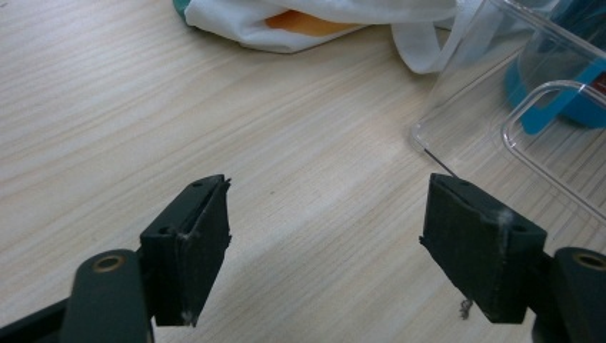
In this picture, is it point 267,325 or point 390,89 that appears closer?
point 267,325

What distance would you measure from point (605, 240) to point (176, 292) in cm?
18.4

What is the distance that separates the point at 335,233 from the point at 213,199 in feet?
0.219

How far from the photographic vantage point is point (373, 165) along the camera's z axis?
0.506 feet

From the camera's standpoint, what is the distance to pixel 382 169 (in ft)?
0.503

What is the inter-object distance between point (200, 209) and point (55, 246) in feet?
0.291

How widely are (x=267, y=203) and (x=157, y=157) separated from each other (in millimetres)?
57

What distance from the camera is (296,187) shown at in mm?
144

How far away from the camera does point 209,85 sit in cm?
17.3

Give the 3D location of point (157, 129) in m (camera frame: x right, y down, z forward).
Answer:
(-0.072, -0.021, 0.155)

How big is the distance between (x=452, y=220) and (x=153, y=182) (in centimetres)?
12.2

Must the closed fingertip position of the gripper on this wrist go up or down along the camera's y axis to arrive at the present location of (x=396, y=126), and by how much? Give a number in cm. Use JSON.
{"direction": "up", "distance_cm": 3.1}

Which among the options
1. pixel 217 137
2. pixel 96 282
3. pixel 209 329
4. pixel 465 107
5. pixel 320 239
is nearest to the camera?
pixel 96 282

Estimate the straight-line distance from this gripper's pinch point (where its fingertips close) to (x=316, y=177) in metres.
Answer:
0.036

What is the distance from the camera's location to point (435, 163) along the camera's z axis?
0.158 meters

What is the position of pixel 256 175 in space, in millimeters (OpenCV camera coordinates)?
(-21, 2, 146)

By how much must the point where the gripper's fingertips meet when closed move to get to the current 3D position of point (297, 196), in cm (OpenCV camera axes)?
(-1.2, 0.5, 2.9)

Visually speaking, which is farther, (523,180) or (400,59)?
(400,59)

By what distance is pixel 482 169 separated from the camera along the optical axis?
15.8cm

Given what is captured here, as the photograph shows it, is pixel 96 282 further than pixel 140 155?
No

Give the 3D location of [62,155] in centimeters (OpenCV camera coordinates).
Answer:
(-11.2, -0.7, 14.3)

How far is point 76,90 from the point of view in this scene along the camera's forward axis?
0.164 metres

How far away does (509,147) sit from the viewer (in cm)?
16.7

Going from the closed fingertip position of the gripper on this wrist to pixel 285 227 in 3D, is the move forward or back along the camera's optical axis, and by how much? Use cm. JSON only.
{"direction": "forward", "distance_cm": 2.1}

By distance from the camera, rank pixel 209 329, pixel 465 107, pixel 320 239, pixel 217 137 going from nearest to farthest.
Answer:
pixel 209 329 < pixel 320 239 < pixel 217 137 < pixel 465 107

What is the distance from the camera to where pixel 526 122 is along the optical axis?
6.51 inches
